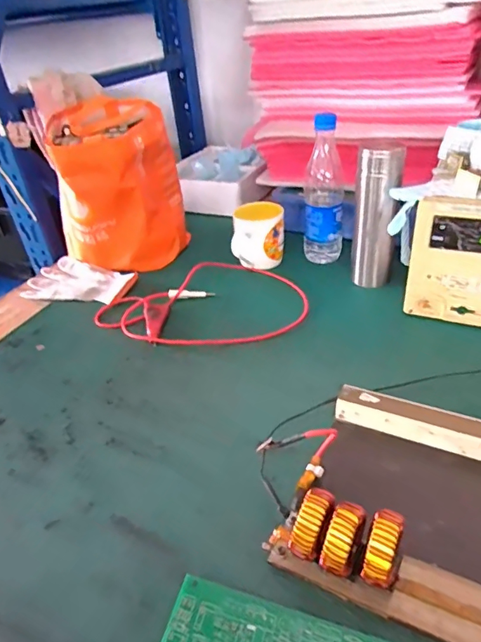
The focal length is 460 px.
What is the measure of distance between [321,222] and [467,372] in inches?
12.74

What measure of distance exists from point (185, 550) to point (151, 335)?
1.011ft

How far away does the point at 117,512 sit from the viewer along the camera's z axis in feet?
1.40

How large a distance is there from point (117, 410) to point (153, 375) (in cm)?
6.4

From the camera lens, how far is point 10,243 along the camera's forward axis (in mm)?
1021

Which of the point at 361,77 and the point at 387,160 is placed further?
the point at 361,77

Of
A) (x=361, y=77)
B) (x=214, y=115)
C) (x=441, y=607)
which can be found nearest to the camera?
(x=441, y=607)

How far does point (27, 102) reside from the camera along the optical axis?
785mm

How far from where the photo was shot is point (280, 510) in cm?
40.0

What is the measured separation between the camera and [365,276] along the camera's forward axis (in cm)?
71.0

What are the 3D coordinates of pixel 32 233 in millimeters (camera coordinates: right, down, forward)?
(-391, -165, 873)

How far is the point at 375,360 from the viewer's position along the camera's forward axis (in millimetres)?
573

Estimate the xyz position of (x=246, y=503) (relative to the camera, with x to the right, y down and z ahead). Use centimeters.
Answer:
(0.6, 17.0, 42.4)

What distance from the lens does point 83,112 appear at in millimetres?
763

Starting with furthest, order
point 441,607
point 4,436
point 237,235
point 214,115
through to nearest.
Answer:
point 214,115 > point 237,235 > point 4,436 > point 441,607

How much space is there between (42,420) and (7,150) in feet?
1.63

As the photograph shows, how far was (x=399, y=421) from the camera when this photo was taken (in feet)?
1.48

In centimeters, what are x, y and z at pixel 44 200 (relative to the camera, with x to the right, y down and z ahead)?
(-36.8, -22.5, 87.0)

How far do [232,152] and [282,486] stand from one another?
0.80 m

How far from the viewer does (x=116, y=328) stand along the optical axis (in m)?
0.67

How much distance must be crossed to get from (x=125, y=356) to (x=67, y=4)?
765 mm

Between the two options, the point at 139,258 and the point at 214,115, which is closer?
the point at 139,258
